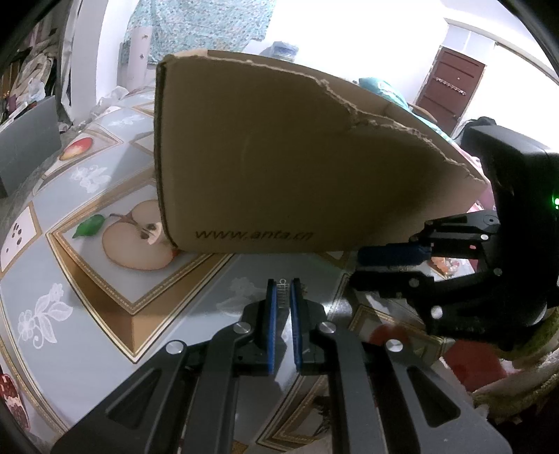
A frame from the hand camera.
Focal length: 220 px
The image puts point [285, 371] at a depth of 10.1 cm.
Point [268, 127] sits 7.6 cm from the camera.
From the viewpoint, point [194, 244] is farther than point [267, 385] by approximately 3.2 cm.
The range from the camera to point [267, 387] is 9.3 cm.
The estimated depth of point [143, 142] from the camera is 20.1 cm.
